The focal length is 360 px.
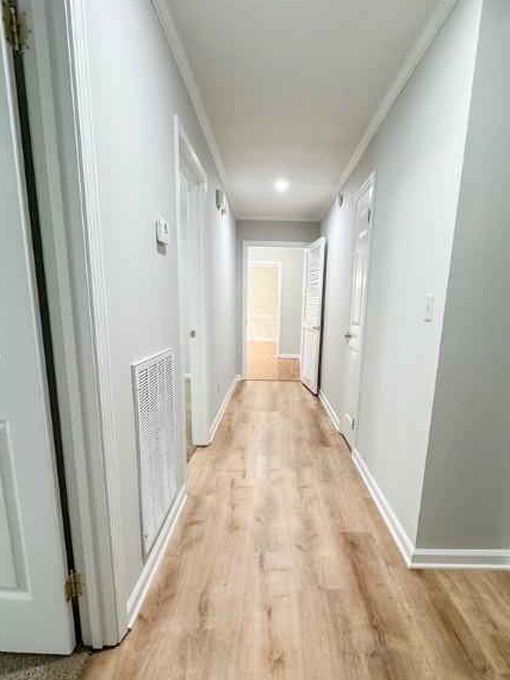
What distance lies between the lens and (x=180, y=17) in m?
1.82

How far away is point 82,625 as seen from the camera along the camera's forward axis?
114 centimetres

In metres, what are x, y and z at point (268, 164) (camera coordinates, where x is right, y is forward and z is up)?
(0.14, 3.52, 1.58)

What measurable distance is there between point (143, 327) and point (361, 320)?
1.80m

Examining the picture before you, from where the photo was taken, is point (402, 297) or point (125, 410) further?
point (402, 297)

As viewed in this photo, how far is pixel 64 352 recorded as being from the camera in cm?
105

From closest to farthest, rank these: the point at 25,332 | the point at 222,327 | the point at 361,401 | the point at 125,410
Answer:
the point at 25,332 → the point at 125,410 → the point at 361,401 → the point at 222,327

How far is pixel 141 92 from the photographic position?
4.94 feet

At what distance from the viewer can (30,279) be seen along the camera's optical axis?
101 centimetres

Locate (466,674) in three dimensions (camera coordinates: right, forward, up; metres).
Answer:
(0.71, 1.02, -1.11)

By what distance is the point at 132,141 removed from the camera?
1.41 meters

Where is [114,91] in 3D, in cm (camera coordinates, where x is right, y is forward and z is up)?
(-44, 126, 77)

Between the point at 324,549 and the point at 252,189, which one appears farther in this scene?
the point at 252,189

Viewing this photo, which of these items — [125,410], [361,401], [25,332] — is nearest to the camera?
[25,332]

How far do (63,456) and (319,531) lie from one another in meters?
1.36

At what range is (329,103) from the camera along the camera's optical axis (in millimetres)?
2435

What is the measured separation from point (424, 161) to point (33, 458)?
79.9 inches

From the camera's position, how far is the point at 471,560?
1509 mm

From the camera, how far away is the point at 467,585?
1414 millimetres

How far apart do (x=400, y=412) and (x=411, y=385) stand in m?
0.19

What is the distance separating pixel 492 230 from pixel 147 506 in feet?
5.86

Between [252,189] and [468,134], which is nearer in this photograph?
[468,134]

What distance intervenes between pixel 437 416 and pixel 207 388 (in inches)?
75.5
